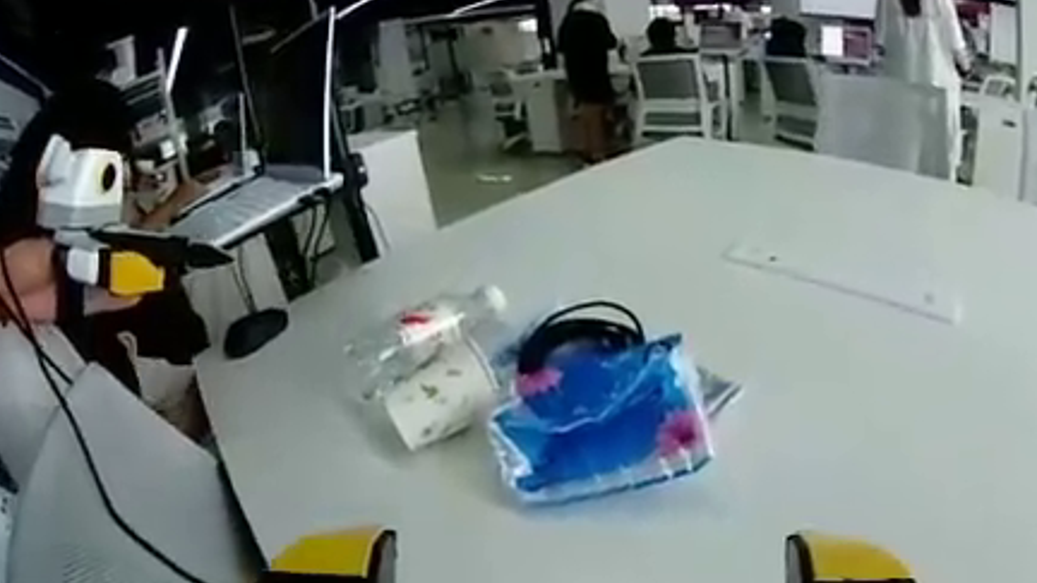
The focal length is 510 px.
Q1. Measure the width of the blue tissue pack @ column 598, row 423 from the image. Tell me briefly.
A1. 141 mm

